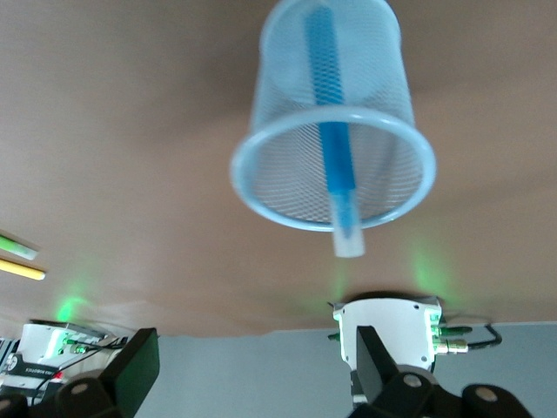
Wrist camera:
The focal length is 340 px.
Q: Which way to the blue marker at x=335, y=148 from the tool tip, left or right?
A: right
Q: Work out whether, in its camera frame, the gripper shifts up or down to point straight at the blue marker at x=335, y=148.
A: up
Q: The blue marker at x=335, y=148 — depth, in centimeters?
A: approximately 18 cm
